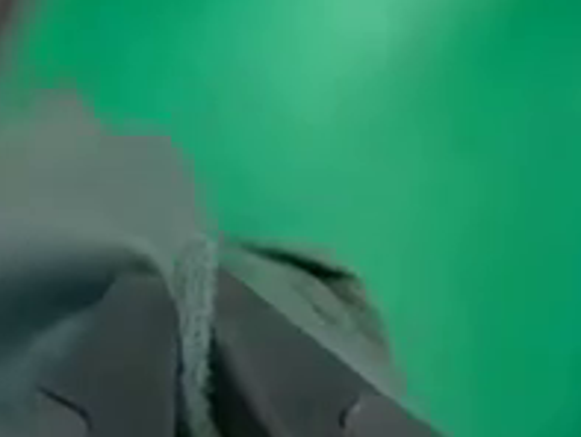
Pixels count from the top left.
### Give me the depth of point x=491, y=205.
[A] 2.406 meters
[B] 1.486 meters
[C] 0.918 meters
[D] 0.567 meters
[D] 0.567 meters

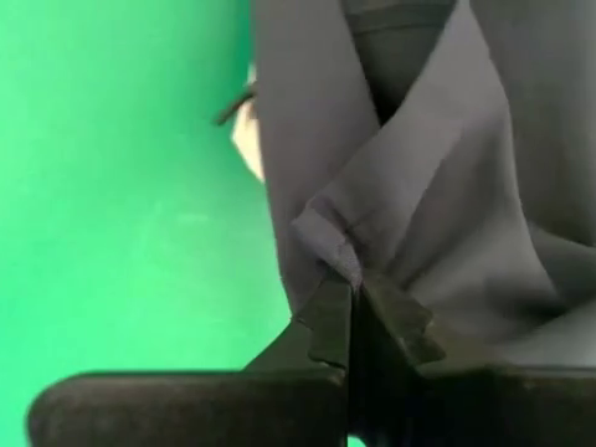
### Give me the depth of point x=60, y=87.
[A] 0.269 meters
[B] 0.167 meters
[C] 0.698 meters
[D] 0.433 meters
[B] 0.167 meters

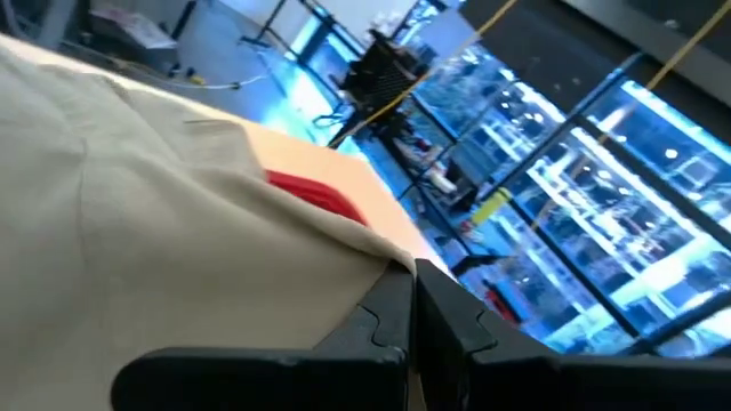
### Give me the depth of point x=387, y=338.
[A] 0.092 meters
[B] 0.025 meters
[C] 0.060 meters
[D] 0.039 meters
[C] 0.060 meters

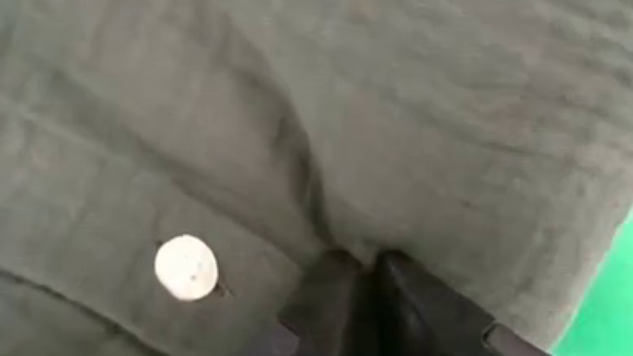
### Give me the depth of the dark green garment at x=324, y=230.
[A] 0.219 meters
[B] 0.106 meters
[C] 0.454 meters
[B] 0.106 meters

